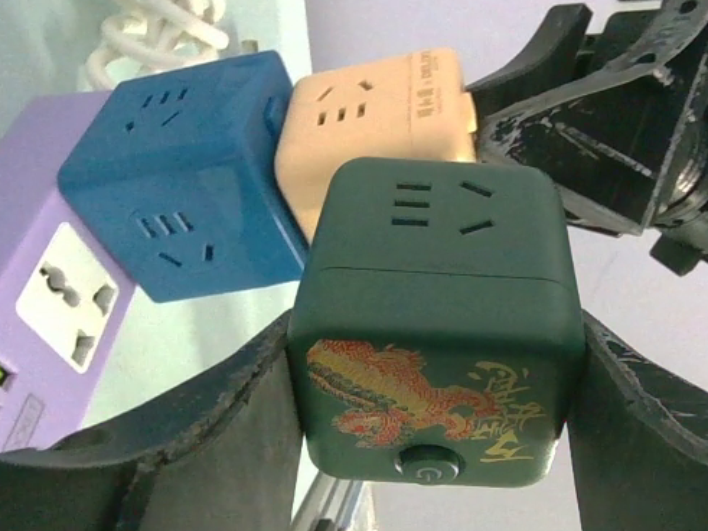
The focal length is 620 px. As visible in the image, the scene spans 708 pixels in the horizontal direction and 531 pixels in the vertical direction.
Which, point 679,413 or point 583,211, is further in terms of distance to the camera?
point 583,211

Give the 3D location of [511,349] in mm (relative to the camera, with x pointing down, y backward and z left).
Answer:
(15, -108, -28)

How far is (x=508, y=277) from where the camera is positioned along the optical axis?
4.60 inches

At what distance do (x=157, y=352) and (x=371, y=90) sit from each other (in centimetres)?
16.9

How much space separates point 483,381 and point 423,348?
0.014 m

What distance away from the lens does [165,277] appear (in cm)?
21.9

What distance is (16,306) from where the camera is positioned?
175 millimetres

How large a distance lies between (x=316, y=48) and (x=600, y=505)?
2.131ft

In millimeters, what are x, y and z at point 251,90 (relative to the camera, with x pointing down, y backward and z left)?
(-55, -201, 31)

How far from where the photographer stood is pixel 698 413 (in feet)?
0.257

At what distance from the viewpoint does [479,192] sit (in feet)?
0.454

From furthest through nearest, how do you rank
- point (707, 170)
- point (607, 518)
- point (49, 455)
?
1. point (707, 170)
2. point (607, 518)
3. point (49, 455)

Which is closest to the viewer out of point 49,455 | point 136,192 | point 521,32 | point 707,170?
point 49,455

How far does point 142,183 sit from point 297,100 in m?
0.055

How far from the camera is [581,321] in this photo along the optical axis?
0.373ft

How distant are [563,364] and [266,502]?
0.182 ft

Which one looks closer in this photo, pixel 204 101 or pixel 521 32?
pixel 204 101

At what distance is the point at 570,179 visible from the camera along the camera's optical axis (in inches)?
8.64

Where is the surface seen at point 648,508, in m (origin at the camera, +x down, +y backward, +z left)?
(0.032, -0.076, -0.038)

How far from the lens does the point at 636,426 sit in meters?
0.079

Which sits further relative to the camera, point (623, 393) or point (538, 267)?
point (538, 267)

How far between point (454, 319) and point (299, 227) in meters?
0.101

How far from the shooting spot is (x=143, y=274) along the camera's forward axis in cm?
21.8
